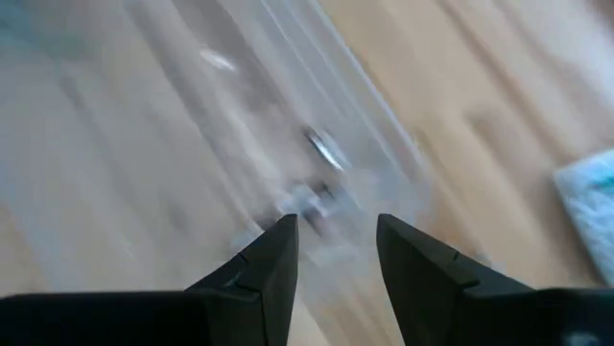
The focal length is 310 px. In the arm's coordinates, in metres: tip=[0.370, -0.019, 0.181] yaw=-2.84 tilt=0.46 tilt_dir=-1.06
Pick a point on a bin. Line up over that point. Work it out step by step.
Bin: pixel (335, 235)
Where the gripper would land: (344, 211)
Gap right in the image ~ -0.008 m
Gap up in the image ~ -0.024 m
Image right, in the arm's axes = (cos(yaw), sin(yaw)) = (cos(-2.84), sin(-2.84)) = (-0.955, -0.297)
Image up, in the arm's axes = (-sin(yaw), cos(yaw)) = (0.297, -0.955)
Move = gap right * image right + gap up * image up = -0.008 * (-0.955, -0.297) + (-0.024) * (0.297, -0.955) = (0.001, 0.025) m
New position = tip + move = (0.370, -0.019) + (0.001, 0.025) = (0.371, 0.006) m
Length of the move = sqrt(0.001**2 + 0.025**2) = 0.025 m
Lined up to begin with (within 0.02 m)? 0.025 >= 0.02, so no
